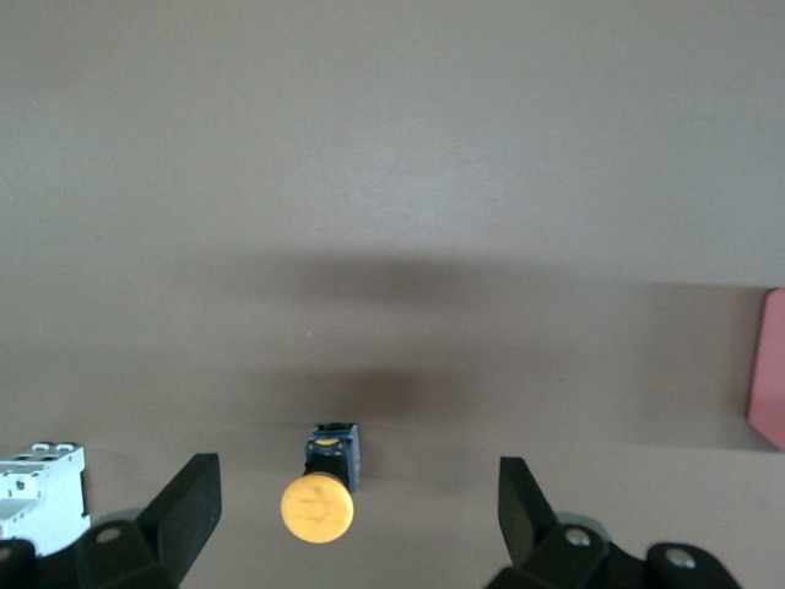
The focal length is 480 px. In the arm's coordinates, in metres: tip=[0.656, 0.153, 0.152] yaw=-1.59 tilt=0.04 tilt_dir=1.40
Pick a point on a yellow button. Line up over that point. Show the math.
Yellow button: pixel (317, 508)
Where the gripper would land: (385, 359)
Gap right in the image ~ -0.034 m
Gap up in the image ~ -0.062 m
Image right, in the arm's axes = (cos(yaw), sin(yaw)) = (cos(-1.59), sin(-1.59)) = (-0.019, -1.000)
Image up, in the arm's axes = (-sin(yaw), cos(yaw)) = (1.000, -0.019)
Move = gap right * image right + gap up * image up = -0.034 * (-0.019, -1.000) + (-0.062) * (1.000, -0.019) = (-0.061, 0.035) m
Target = tip + move = (0.656, 0.153) + (-0.061, 0.035) = (0.595, 0.188) m
Distance to move = sqrt((-0.061)**2 + 0.035**2) = 0.070 m
Lined up before moving (within 0.02 m)? 0.070 >= 0.02, so no
